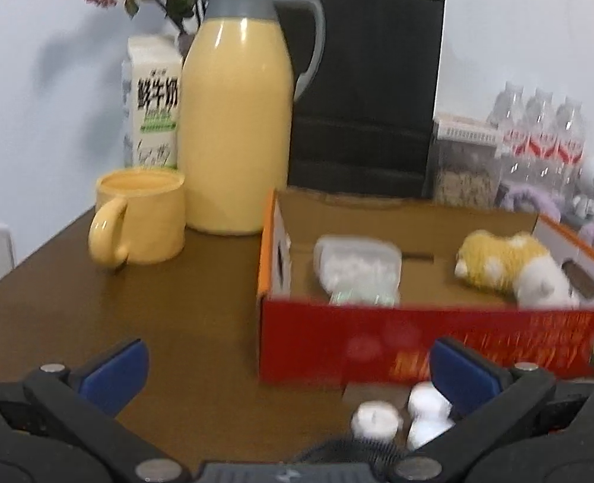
**Question:** Between the yellow-white plush toy at pixel (512, 271) and the yellow jug at pixel (236, 113), which is further from where the shot was taken?
**Answer:** The yellow jug

**Question:** Between the red cardboard box at pixel (418, 340) and the black paper bag at pixel (366, 90), which is further from where the shot was taken?
**Answer:** The black paper bag

**Question:** Between the point at (153, 362) and the point at (518, 384), which is further from where the shot was taken?
**Answer:** The point at (153, 362)

**Question:** Between the point at (164, 347) and the point at (593, 210), which is further from where the shot was taken?
**Answer:** The point at (593, 210)

**Question:** Between the point at (425, 43) and the point at (6, 289), which is further from where the shot was taken?
**Answer:** The point at (425, 43)

**Question:** Tell me the distance from the viewpoint to the point at (248, 180).
**Answer:** 50.2 cm

